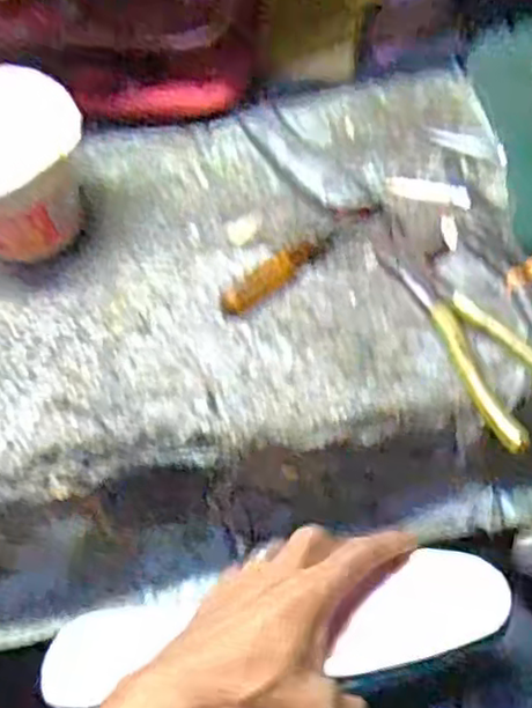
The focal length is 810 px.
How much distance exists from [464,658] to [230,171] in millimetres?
392

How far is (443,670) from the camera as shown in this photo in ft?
1.699

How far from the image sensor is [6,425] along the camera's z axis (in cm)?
51.4

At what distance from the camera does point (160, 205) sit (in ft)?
2.018

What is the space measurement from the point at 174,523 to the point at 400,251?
0.794ft

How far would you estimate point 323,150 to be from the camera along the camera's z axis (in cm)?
62.4

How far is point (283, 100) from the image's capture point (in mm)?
656

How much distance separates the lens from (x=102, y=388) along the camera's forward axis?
20.57 inches

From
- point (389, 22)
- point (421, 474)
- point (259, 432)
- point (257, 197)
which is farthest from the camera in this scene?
point (389, 22)

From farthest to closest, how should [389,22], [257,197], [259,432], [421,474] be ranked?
[389,22] > [257,197] > [421,474] > [259,432]

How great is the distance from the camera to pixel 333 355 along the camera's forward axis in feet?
1.719

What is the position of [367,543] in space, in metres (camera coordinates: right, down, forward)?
(0.058, 0.109, 0.454)

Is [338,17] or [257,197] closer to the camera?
[257,197]

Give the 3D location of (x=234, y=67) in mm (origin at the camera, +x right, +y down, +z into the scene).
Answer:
(-24, -220, 662)

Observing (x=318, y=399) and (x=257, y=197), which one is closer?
(x=318, y=399)

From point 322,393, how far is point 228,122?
0.262 m

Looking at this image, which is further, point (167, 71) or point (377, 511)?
point (167, 71)

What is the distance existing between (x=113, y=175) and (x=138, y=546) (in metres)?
0.284

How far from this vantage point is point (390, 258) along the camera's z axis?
563 millimetres

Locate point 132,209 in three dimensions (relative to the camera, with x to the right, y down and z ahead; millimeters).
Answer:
(-98, -104, 615)

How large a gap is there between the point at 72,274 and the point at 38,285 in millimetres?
24

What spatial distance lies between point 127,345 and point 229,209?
13.4cm

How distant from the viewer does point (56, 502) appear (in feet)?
1.639
